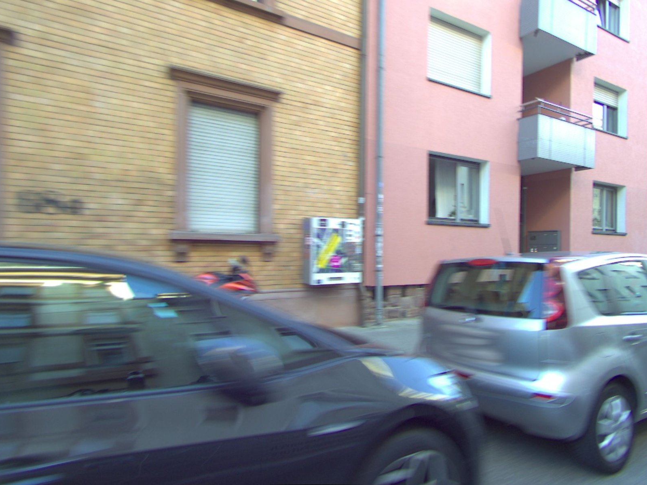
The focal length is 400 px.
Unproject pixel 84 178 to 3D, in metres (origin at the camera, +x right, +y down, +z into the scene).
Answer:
(-2.95, -0.76, 4.86)

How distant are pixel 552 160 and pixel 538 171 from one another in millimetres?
1265

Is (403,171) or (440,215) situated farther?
(440,215)

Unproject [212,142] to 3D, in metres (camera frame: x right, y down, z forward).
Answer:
(-1.64, -1.42, 5.85)

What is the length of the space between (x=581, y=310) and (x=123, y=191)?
5.03m

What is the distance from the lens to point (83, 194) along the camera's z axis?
4.85 metres

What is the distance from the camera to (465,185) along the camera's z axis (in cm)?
946

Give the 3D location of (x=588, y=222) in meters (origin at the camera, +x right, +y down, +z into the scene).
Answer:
(7.18, -0.51, 10.97)

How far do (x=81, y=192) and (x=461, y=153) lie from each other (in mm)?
6910

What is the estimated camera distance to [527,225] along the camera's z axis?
11.4m

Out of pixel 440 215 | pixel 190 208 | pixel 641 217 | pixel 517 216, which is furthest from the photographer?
pixel 641 217

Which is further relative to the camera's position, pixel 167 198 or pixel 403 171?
pixel 403 171

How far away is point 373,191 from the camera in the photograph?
712 centimetres

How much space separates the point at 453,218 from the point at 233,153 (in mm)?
4948

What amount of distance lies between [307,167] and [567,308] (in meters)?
4.50

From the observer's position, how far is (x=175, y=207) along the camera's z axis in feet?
17.7

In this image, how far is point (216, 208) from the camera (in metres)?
5.90

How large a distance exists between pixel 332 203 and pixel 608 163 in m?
9.36

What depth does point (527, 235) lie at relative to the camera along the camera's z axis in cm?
1117

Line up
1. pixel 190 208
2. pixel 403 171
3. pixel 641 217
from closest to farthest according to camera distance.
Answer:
1. pixel 190 208
2. pixel 403 171
3. pixel 641 217

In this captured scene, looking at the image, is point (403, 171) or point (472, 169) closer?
point (403, 171)

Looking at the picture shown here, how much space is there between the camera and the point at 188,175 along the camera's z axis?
18.7 feet

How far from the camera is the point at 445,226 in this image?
8130 mm
